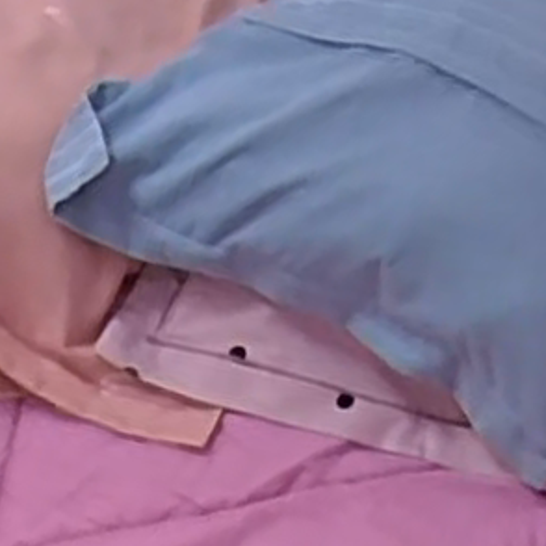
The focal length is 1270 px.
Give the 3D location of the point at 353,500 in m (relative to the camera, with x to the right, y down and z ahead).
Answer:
(0.058, 0.163, 0.909)

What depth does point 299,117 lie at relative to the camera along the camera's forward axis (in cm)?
90.6

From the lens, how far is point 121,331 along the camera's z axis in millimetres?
970

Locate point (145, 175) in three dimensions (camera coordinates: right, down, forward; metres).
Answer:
(-0.091, -0.070, 0.922)

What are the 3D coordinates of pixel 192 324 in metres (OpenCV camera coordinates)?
(-0.061, 0.039, 0.971)

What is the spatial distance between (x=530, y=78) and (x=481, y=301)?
0.547ft

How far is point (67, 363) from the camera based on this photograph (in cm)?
96.4

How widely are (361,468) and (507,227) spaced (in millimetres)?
206

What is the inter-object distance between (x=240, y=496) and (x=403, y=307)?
18.2 cm

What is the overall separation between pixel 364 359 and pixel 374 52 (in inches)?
8.77

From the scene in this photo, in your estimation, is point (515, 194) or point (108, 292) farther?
point (108, 292)

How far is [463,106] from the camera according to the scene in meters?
0.890

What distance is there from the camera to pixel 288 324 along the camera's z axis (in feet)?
3.098

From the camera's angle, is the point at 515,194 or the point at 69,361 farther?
the point at 69,361

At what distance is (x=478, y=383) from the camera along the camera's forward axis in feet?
2.867

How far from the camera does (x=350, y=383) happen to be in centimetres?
93.7

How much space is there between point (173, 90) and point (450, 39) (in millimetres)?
210

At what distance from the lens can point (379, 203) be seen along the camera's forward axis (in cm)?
88.0

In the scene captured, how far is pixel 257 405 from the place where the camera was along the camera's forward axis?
946mm

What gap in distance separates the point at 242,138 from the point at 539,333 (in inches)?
9.96
